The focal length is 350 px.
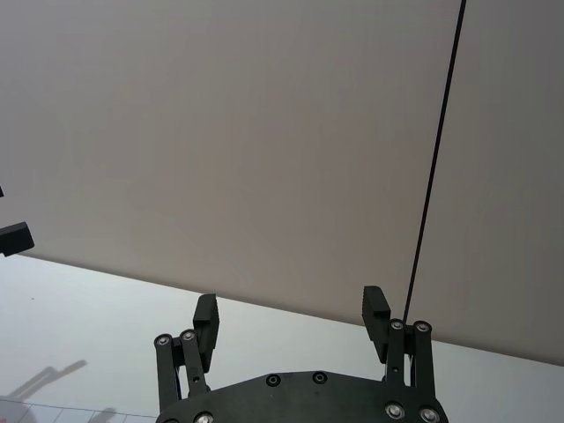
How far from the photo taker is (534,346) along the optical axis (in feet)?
1.426

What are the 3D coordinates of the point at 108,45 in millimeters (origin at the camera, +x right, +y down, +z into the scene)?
(-238, -227, 467)

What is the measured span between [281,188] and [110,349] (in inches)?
11.22

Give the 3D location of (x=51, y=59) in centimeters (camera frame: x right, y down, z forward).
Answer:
(-33.1, -21.7, 48.9)

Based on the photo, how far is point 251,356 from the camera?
1.324 feet

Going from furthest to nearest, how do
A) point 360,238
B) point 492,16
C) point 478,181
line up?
point 360,238, point 478,181, point 492,16

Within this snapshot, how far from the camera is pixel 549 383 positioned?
1.332 ft

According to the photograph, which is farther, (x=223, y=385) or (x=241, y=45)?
(x=241, y=45)

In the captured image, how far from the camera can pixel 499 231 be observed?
0.411m

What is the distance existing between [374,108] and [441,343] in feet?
1.026

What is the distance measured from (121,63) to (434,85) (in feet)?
1.345

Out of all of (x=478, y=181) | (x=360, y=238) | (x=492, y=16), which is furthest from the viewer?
(x=360, y=238)

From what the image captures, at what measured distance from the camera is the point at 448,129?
398 millimetres

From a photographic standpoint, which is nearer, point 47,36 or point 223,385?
point 223,385

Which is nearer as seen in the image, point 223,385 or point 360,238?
point 223,385

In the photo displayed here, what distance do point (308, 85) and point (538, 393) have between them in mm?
450

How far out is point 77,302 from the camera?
455 millimetres

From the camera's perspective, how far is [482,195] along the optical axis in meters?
0.406

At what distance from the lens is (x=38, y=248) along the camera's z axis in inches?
23.48

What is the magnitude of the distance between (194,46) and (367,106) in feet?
0.779

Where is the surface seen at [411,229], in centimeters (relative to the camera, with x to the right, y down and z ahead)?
(16.2, 2.3, 43.8)

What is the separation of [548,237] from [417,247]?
145mm

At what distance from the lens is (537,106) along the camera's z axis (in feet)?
1.209
